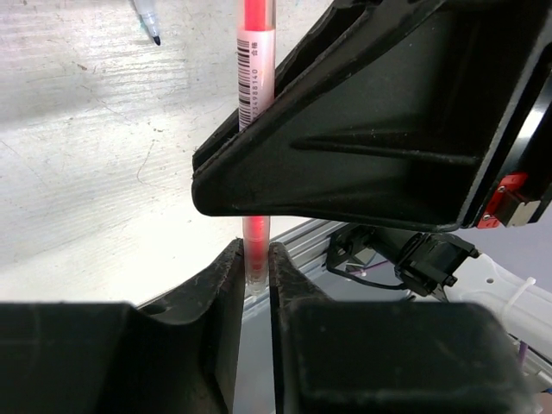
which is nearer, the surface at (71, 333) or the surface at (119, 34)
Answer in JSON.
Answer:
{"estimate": "surface at (71, 333)"}
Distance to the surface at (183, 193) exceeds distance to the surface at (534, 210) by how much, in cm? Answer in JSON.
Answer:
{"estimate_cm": 17.2}
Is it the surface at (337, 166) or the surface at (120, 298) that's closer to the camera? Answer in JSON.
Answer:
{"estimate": "surface at (337, 166)"}
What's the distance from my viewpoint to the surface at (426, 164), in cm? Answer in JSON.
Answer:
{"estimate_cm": 10.3}
